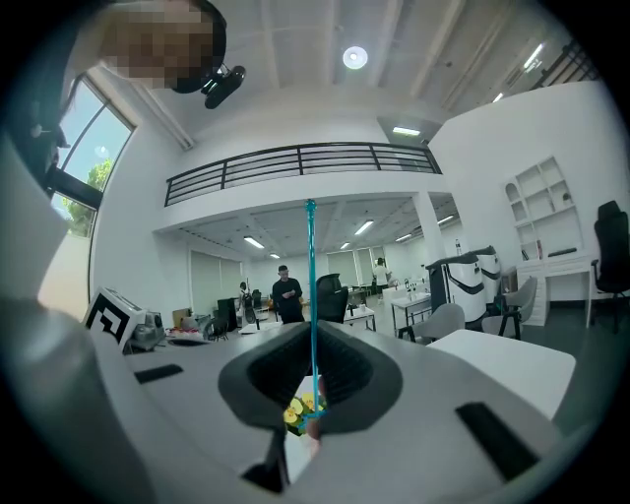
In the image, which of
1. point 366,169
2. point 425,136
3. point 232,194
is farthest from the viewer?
point 425,136

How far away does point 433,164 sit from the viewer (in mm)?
2596

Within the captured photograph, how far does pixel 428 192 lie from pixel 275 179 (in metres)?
2.82

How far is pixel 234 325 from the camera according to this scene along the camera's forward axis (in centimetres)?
413.6

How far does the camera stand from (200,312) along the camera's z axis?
330.5 centimetres

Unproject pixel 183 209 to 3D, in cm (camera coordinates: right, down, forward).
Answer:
(-241.5, -75.1, 215.7)

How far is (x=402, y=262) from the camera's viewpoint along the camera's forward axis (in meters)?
5.71

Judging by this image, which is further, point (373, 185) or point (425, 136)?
point (425, 136)

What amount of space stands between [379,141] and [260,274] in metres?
6.04

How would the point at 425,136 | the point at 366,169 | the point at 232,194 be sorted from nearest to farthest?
the point at 232,194, the point at 366,169, the point at 425,136

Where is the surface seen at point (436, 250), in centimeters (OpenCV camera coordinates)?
(203.5, 1.0, 208.4)

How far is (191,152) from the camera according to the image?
8.512ft

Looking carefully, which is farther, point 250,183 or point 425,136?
point 425,136

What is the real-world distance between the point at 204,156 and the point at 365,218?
14.194 ft

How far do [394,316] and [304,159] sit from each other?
10.720 ft

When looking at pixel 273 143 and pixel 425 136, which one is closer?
pixel 273 143

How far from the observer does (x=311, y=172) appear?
2.52 meters

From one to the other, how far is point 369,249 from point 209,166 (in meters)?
5.80

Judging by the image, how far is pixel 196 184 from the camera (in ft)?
7.96

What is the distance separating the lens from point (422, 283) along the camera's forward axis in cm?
385.4

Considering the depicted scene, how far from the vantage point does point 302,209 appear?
297.1 cm

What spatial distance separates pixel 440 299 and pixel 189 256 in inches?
202.91

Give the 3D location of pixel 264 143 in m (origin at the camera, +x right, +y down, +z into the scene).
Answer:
(-1.074, -2.265, 2.666)
